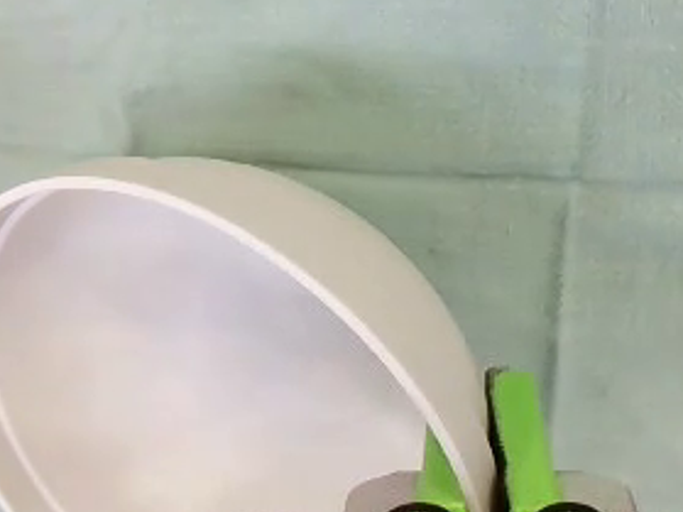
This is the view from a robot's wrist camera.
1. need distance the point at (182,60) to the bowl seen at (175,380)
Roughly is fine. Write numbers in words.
seven centimetres
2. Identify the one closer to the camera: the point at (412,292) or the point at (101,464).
the point at (412,292)
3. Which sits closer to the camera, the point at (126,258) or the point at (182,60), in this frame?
the point at (126,258)
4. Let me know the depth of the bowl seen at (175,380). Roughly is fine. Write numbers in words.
eighteen centimetres
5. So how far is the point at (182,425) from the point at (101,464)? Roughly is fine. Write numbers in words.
two centimetres
